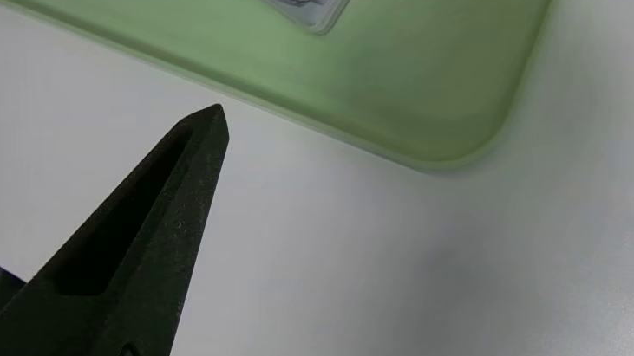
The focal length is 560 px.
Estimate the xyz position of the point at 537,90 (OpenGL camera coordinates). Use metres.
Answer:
(0.095, 0.038, -0.231)

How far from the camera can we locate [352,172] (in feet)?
0.865

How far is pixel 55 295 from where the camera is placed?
79 mm

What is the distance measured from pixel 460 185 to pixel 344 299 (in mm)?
76

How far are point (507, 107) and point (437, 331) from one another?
0.103m

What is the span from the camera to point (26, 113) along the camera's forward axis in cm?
34.2

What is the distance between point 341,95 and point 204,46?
80mm

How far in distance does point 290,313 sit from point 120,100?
0.481 feet

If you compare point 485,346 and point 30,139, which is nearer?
point 485,346

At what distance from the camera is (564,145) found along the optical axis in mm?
226

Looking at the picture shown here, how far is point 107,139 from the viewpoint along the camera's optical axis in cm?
32.0

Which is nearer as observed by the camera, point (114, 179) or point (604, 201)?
point (604, 201)

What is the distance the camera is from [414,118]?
251 millimetres

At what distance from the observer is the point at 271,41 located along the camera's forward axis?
0.913 feet

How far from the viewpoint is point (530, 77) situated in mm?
231

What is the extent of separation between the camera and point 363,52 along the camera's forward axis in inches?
10.23

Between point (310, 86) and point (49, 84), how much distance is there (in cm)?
16.1

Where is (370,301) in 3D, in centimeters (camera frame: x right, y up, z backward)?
(2.5, -5.7, -26.0)

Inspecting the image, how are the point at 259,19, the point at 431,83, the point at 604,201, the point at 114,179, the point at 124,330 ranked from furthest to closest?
the point at 114,179 > the point at 259,19 > the point at 431,83 > the point at 604,201 > the point at 124,330

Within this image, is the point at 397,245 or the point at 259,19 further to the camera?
the point at 259,19

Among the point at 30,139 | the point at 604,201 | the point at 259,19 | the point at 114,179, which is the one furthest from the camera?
the point at 30,139

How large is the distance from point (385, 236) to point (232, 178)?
8.4cm

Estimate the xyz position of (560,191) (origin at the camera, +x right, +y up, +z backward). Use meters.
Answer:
(0.103, -0.006, -0.227)
